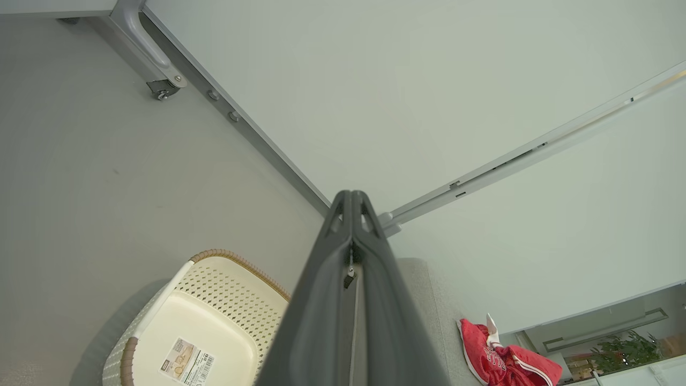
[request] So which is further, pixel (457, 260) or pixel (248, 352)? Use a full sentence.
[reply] Of pixel (457, 260) and pixel (248, 352), the one sitting further away is pixel (457, 260).
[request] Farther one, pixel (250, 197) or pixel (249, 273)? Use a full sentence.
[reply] From the camera's viewpoint, the farther of pixel (250, 197) and pixel (249, 273) is pixel (250, 197).
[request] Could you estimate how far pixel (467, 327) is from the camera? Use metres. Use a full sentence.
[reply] Measured from the camera, pixel (467, 327) is 0.593 m away.
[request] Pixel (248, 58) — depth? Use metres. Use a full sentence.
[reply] Along the camera's viewing axis, pixel (248, 58) is 0.718 m out.
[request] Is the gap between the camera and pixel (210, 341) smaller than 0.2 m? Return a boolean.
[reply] False
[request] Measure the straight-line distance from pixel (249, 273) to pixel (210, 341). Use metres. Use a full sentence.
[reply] The distance of pixel (249, 273) from pixel (210, 341) is about 0.164 m.
